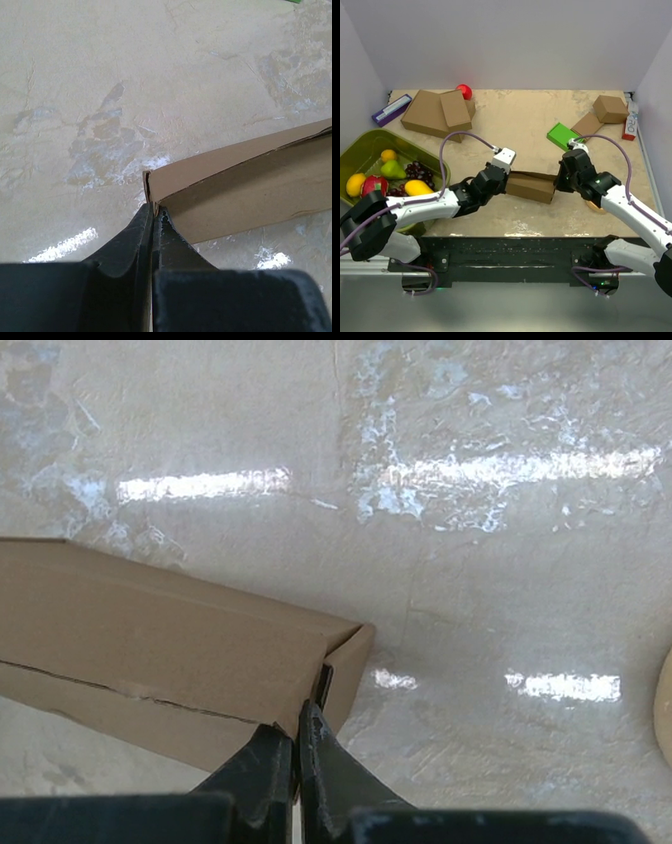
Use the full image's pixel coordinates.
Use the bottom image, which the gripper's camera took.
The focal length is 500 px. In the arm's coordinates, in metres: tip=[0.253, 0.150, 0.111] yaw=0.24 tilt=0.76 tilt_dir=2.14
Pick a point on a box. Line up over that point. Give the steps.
Box: at (126, 638)
Spot straight below the gripper: (349, 665)
Error right in the picture ~ -0.056 m
Error up in the picture ~ 0.021 m
Picture right, in the arm's axes = (cos(yaw), sin(yaw)) = (cos(0.24), sin(0.24)) = (0.971, 0.238)
Picture up, in the arm's axes = (-sin(yaw), cos(yaw)) = (-0.238, 0.971)
Move = error right * picture right + error up * picture up = -0.056 * (0.971, 0.238) + 0.021 * (-0.238, 0.971) = (-0.059, 0.007) m
Goal = tip + move = (0.253, 0.150) + (-0.059, 0.007) = (0.194, 0.157) m
Distance to move = sqrt((-0.059)**2 + 0.007**2) = 0.059 m
Lined up already (within 0.02 m)? 0.059 >= 0.02, so no
